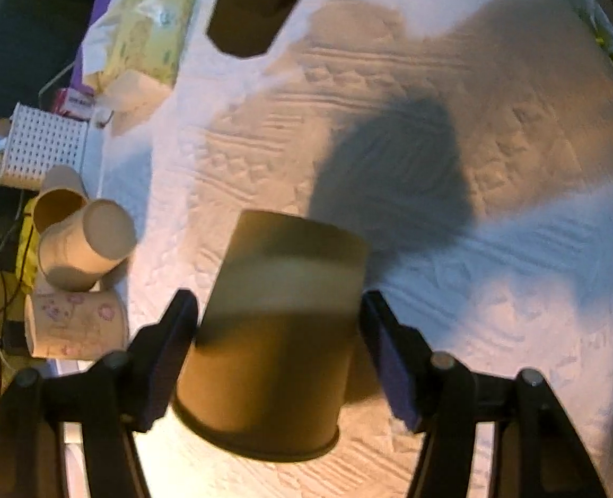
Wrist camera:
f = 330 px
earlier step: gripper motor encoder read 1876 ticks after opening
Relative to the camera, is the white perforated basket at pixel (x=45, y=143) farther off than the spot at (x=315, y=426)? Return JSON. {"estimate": true}
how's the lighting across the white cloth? uneven, warm and bluish patches with shadows
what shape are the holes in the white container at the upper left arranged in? a regular grid
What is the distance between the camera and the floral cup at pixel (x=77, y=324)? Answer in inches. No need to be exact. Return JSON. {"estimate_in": 8}
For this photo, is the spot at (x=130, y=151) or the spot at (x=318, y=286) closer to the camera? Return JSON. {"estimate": "spot at (x=318, y=286)"}
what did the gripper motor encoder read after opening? it read 1876 ticks after the gripper opened.
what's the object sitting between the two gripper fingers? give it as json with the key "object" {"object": "upside-down brown paper cup"}
